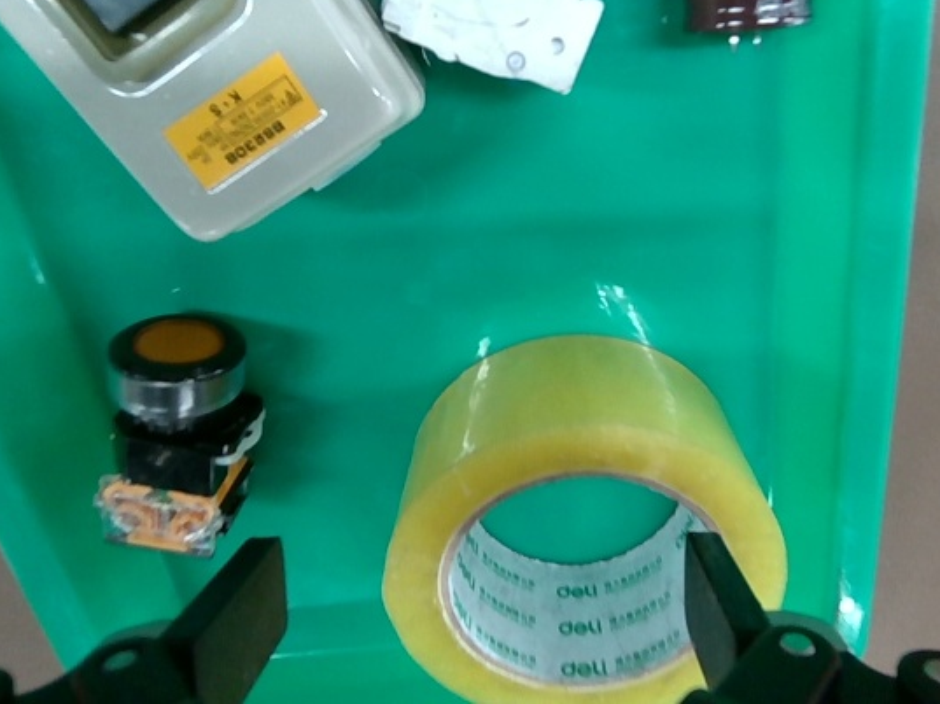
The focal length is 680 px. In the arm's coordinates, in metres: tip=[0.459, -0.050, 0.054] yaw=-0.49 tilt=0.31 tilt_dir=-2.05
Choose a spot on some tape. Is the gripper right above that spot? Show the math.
Tape: pixel (508, 626)
Going straight down, the gripper lands at: (490, 508)
Offset right in the image ≈ 0.002 m
Offset up in the image ≈ -0.060 m
Image right, in the arm's axes = (cos(yaw), sin(yaw)) = (cos(-0.49), sin(-0.49)) = (0.882, -0.471)
Image up, in the arm's axes = (-sin(yaw), cos(yaw)) = (0.471, 0.882)
Move = offset right × image right + offset up × image up = 0.002 × (0.882, -0.471) + (-0.060) × (0.471, 0.882) = (-0.026, -0.054) m
Target = tip + move = (0.459, -0.050) + (-0.026, -0.054) = (0.433, -0.104) m
Distance to move = √((-0.026)² + (-0.054)²) = 0.060 m
Lined up (within 0.02 m)? 0.060 ≥ 0.02, so no
